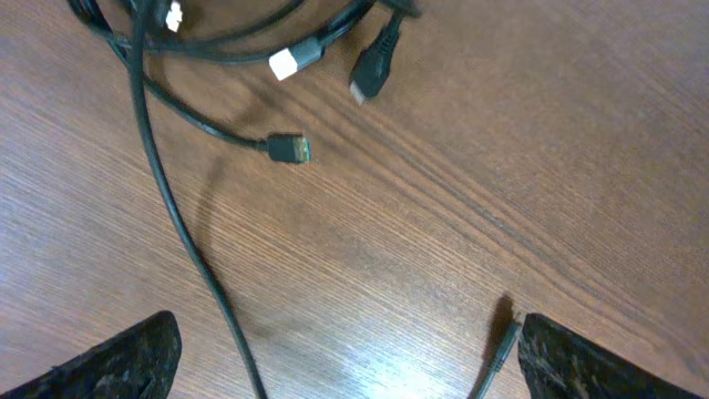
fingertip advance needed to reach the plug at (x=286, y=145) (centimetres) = 12
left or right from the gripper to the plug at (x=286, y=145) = left
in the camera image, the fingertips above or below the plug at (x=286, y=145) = below
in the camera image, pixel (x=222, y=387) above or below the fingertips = below
